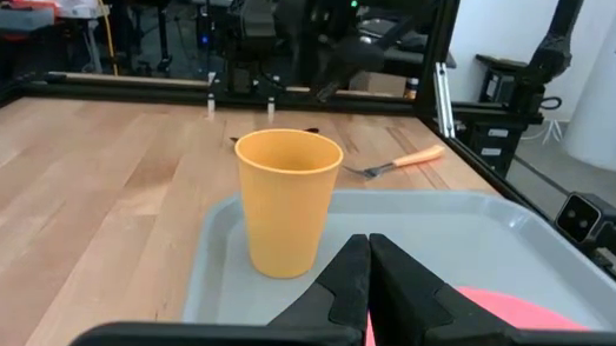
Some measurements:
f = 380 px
Question: If you measured from the camera, would the cup located at (x=289, y=201) or the point at (x=100, y=55) be closer?
Answer: The cup located at (x=289, y=201)

Question: If you measured from the camera, would the point at (x=125, y=40) or the point at (x=107, y=17) be closer?
Answer: The point at (x=107, y=17)

Question: If you measured from the camera, would the point at (x=134, y=314) or the point at (x=604, y=112) be closer?
Answer: The point at (x=134, y=314)

Question: Distance of the point at (x=522, y=257) from the lens?
Answer: Around 0.37 m

Question: Q: distance between the cup located at (x=289, y=201) and the point at (x=604, y=112)?
Answer: Around 3.34 m

